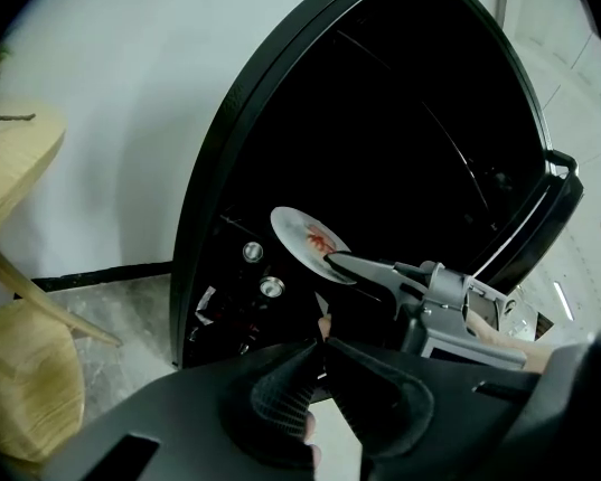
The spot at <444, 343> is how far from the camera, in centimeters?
Close to 7.8 cm.

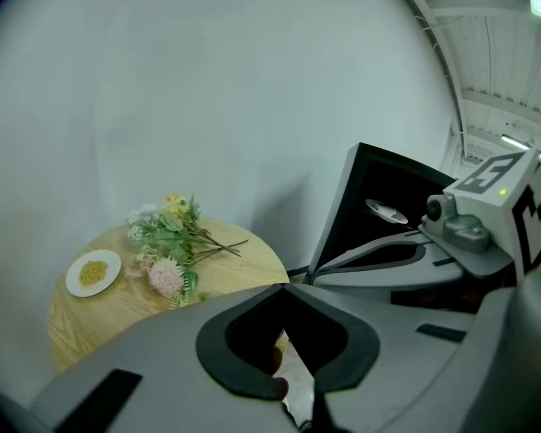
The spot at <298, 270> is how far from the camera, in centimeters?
Close to 117.4 cm.

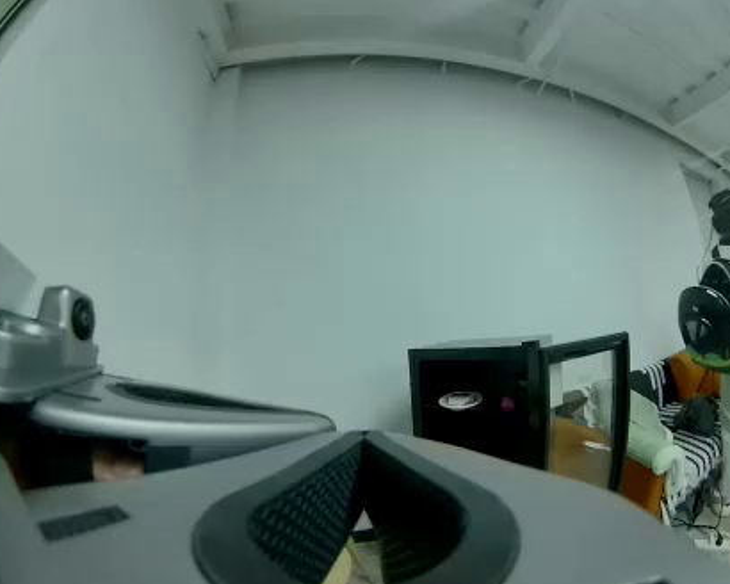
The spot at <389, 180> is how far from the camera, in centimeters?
Close to 132.6 cm.

